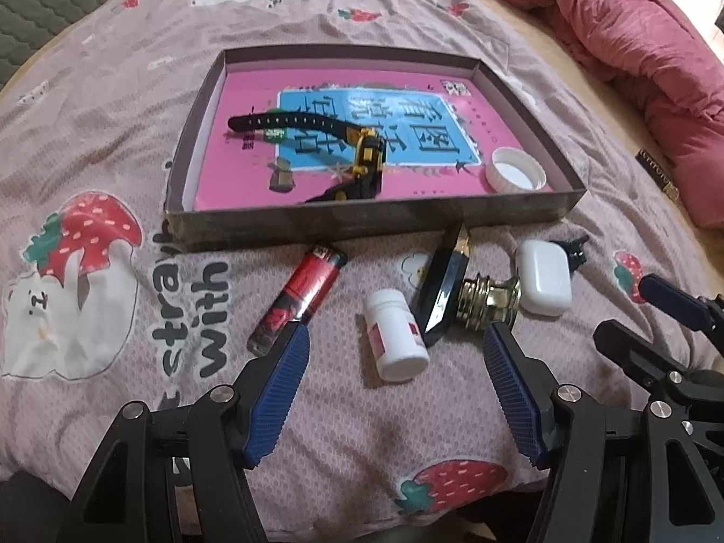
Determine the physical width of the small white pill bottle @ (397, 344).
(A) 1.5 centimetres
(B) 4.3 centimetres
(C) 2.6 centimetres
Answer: (C) 2.6 centimetres
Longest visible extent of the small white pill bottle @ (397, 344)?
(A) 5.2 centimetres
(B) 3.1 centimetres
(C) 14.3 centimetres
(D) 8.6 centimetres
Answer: (A) 5.2 centimetres
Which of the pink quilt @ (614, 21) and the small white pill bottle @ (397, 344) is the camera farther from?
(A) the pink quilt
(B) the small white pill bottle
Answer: (A) the pink quilt
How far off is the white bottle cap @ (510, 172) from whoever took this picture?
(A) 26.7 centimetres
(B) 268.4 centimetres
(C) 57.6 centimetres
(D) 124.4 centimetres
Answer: (A) 26.7 centimetres
